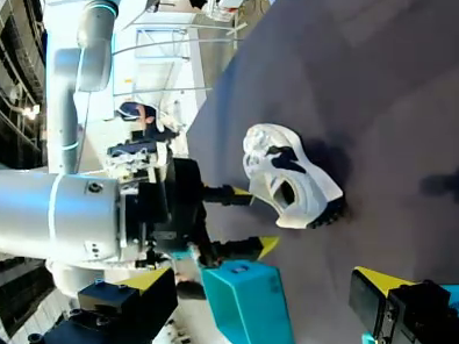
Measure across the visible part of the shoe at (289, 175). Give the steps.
True size ≈ 12.3 cm
Endpoints: (260, 199), (309, 160)
Size in pixels = sqrt((309 - 260)^2 + (199 - 160)^2) = 63 px
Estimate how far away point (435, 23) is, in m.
0.220
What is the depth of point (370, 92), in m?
0.342
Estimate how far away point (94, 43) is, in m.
0.456
